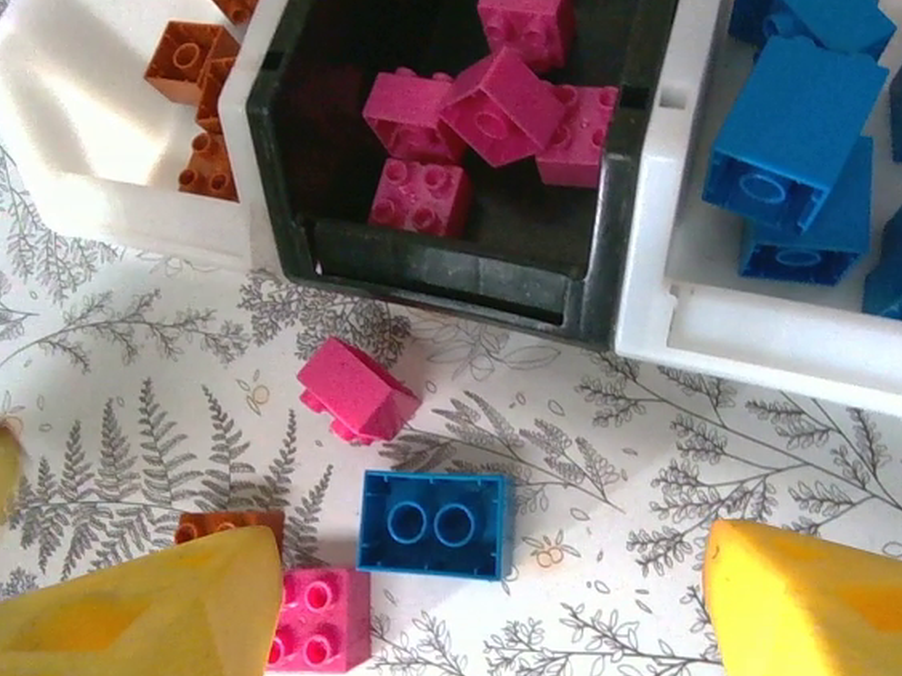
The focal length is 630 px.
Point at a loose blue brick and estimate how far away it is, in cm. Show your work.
Location: (434, 523)
Edges: (432, 575), (439, 472)
Size in the image = √((439 − 432)² + (575 − 472)²) = 103 px
Real size ≈ 3.2 cm
Distance from the camera = focal length × real size ÷ size in the image = 630 × 3.2 ÷ 103 = 19.6 cm
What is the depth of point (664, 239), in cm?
16.6
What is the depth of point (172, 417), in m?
0.259
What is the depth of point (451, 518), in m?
0.203
